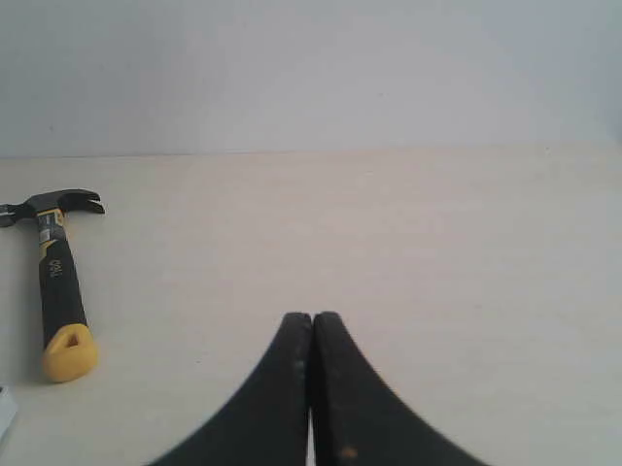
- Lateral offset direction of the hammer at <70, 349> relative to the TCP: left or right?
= left
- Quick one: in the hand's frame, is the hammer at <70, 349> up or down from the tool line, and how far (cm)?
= down by 13.5
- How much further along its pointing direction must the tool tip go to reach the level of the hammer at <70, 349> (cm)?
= 18.8
